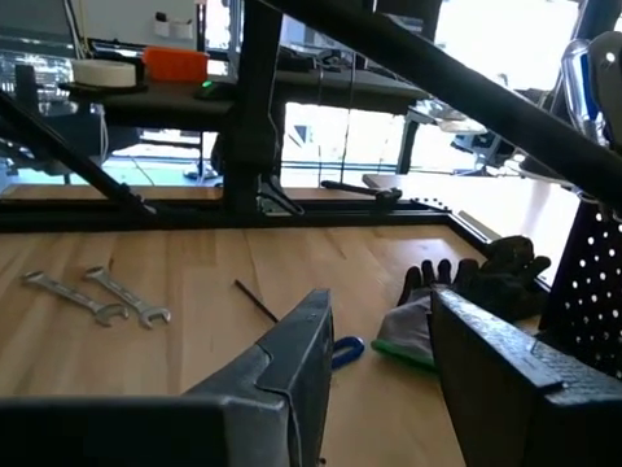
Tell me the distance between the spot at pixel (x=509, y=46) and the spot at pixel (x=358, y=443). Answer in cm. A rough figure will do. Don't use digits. three hundred eighty-five centimetres
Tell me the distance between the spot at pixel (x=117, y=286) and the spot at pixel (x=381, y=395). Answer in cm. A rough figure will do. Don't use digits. thirty-one centimetres
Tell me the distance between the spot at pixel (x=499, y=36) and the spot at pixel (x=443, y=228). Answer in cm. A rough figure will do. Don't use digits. three hundred thirty-three centimetres
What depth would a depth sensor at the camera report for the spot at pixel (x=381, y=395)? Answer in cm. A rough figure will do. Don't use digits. thirty-seven centimetres
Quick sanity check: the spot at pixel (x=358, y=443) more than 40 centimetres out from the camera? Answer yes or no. no
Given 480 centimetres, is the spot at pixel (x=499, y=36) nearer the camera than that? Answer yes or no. yes
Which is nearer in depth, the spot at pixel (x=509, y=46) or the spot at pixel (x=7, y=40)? the spot at pixel (x=7, y=40)
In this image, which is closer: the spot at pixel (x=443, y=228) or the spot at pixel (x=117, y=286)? the spot at pixel (x=117, y=286)
